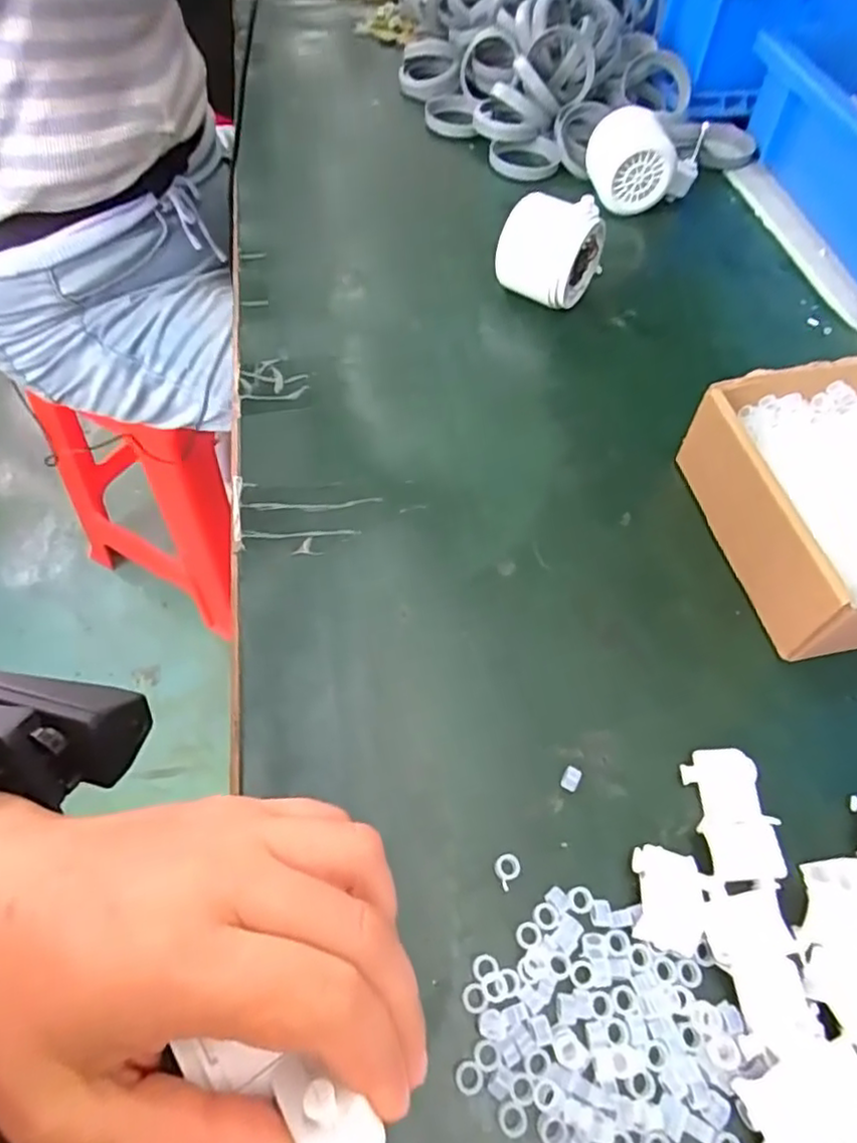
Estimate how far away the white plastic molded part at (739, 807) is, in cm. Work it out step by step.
Edges: (713, 749), (756, 881)
Physical size ≈ 5.5 cm
Size in the image = √((756 − 713)² + (881 − 749)²) = 139 px
Focal length ≈ 660 px
Depth = focal length × physical size ÷ size in the image = 660 × 5.5 ÷ 139 = 26.1 cm
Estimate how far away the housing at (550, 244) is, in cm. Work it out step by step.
Edges: (550, 194), (550, 308)
Physical size ≈ 7.5 cm
Size in the image = 308 − 194 = 114 px
Depth = focal length × physical size ÷ size in the image = 660 × 7.5 ÷ 114 = 43.4 cm
